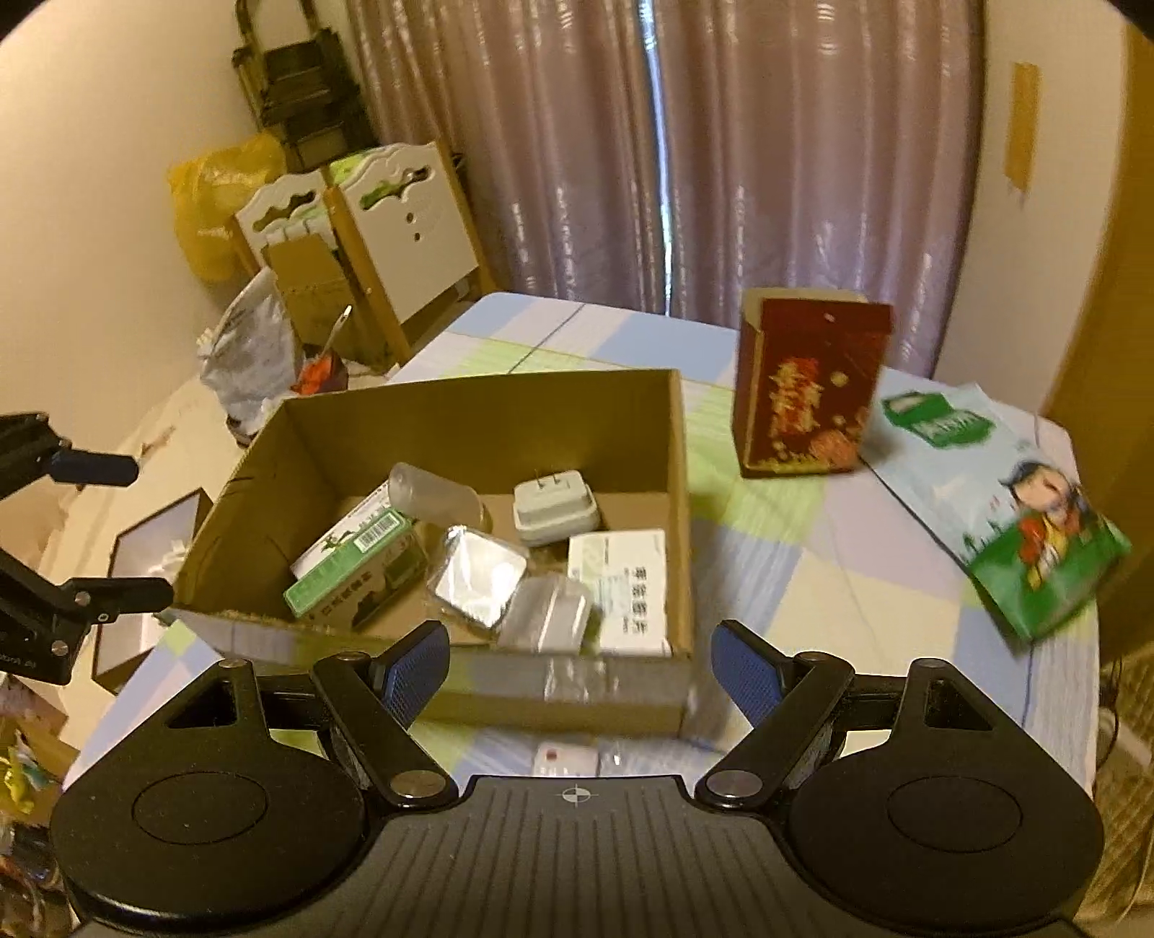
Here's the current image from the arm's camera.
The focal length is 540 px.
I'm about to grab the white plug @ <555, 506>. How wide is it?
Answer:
My estimate is 0.061 m.
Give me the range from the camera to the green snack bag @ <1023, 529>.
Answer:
0.296 m, roughly.
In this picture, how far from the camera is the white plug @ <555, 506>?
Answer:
The white plug @ <555, 506> sits about 0.393 m away.
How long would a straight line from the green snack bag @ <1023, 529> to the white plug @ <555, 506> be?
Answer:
I'd say 0.359 m.
